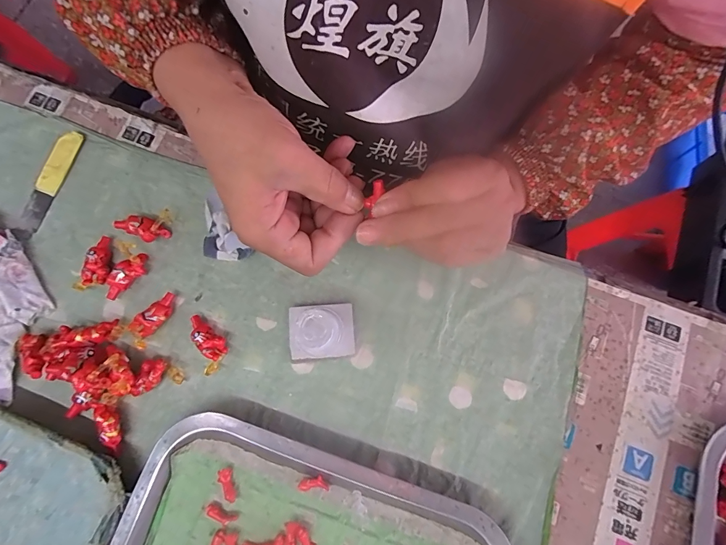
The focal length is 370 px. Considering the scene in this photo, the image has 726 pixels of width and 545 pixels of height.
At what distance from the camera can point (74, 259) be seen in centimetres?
30.6

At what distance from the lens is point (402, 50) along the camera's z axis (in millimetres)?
229

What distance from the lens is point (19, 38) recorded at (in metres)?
1.034

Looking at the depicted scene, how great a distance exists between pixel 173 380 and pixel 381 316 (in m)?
0.168

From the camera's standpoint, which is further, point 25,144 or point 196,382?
point 25,144

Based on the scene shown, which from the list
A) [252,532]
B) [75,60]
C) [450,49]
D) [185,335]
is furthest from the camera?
[75,60]

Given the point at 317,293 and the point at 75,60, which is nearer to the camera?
the point at 317,293

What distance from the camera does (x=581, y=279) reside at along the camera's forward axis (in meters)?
0.305

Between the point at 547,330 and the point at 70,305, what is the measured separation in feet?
1.275

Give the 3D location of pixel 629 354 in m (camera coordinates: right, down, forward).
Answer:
(0.212, 0.066, 0.292)

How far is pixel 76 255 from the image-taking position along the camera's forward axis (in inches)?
12.11

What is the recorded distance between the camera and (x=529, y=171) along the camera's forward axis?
0.303 m

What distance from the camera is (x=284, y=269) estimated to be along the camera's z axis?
30.7 cm

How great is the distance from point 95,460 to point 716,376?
46.7cm

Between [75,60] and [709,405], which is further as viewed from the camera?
[75,60]

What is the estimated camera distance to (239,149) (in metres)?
0.199

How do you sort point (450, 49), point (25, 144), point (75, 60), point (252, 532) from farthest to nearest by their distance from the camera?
point (75, 60)
point (25, 144)
point (252, 532)
point (450, 49)

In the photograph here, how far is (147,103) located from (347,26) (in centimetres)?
119.5

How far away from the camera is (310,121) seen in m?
0.269

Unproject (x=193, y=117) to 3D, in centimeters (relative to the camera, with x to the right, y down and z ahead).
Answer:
(-9.5, -8.7, 20.5)

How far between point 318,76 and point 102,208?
22.4 cm

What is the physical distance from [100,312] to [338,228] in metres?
0.216

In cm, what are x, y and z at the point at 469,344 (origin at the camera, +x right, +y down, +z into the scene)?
(8.5, 5.8, 29.4)
